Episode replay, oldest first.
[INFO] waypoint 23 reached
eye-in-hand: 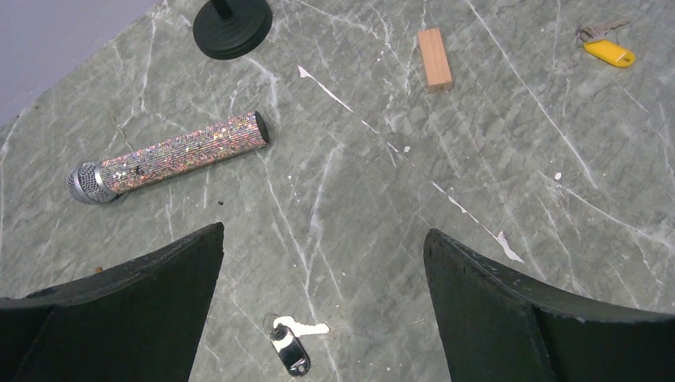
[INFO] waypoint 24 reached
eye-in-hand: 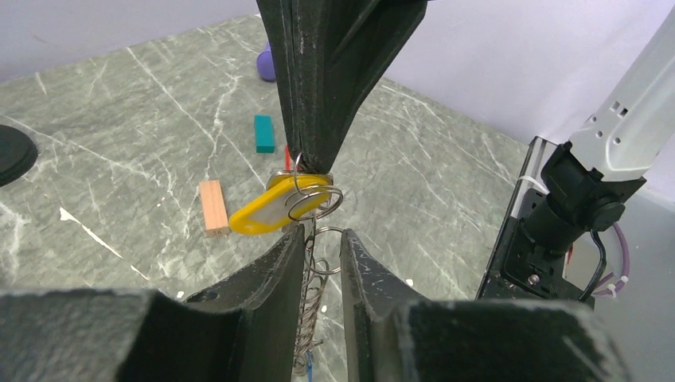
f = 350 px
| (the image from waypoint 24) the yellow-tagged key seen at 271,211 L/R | left |
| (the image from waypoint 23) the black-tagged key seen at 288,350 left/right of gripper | left |
